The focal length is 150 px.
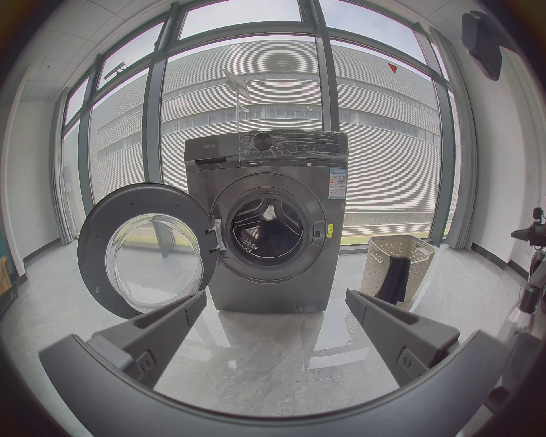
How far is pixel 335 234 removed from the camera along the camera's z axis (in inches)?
21.38

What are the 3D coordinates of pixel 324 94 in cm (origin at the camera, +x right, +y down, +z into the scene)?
(38.0, -91.7, 85.7)

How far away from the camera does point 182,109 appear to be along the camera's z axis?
96.5 cm

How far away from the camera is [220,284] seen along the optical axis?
0.634 metres

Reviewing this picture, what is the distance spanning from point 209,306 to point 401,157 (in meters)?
1.878

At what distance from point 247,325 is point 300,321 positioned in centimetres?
26.9

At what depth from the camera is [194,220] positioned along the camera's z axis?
44.6 centimetres

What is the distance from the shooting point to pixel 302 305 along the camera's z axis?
666 mm

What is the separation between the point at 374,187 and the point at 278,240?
1041 mm

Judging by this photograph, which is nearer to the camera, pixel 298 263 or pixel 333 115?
pixel 298 263

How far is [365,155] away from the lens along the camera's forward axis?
3.359ft

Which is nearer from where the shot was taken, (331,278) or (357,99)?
(331,278)

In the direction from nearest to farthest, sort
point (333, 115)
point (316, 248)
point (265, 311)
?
point (316, 248), point (265, 311), point (333, 115)

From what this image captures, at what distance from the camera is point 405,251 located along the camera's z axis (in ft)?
2.463

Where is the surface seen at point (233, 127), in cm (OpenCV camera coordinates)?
(-30.1, -71.3, 102.1)

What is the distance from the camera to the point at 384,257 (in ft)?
1.929

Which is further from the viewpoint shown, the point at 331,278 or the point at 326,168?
the point at 331,278

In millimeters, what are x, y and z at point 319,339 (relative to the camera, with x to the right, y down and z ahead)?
(214, 551, 541)

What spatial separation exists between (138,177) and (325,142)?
155.6 centimetres

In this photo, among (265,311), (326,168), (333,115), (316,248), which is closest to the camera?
(326,168)

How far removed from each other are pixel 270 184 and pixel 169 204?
326 millimetres

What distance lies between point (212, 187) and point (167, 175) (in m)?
1.028

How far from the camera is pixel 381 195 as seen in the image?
112.5 centimetres
